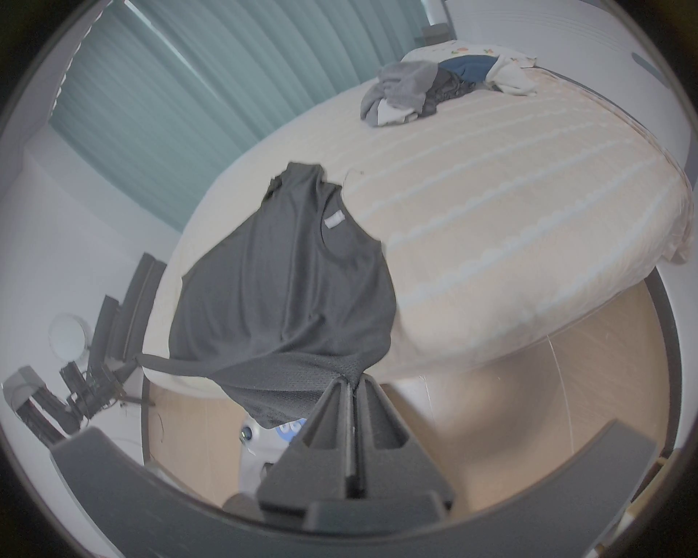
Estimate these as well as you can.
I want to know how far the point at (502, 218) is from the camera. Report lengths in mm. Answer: 181 mm
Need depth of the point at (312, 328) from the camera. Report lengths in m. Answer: 0.211 m
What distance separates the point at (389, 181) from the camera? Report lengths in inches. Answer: 11.5 in
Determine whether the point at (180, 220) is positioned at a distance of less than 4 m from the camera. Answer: yes
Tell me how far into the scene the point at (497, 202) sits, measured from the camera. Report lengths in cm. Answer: 19.2 cm
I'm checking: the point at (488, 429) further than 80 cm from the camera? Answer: no
